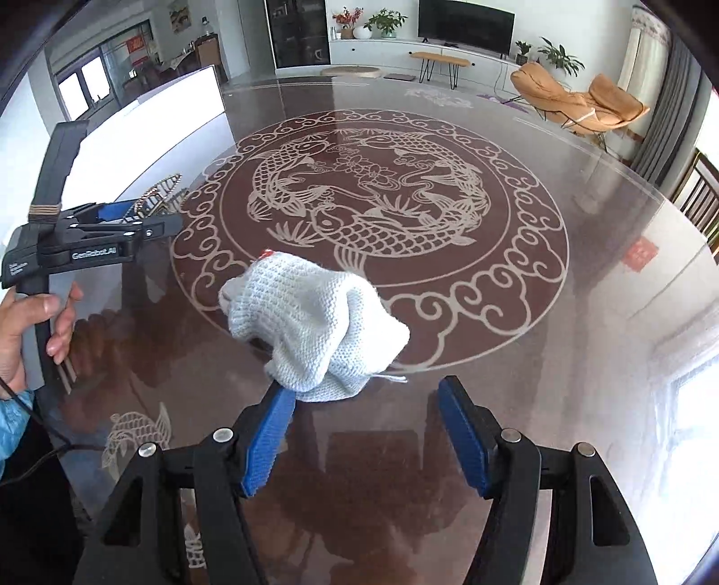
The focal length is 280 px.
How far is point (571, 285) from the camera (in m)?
0.155
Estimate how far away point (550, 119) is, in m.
1.018
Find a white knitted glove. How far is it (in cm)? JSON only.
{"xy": [326, 323], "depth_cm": 10.0}
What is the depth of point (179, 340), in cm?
14.4
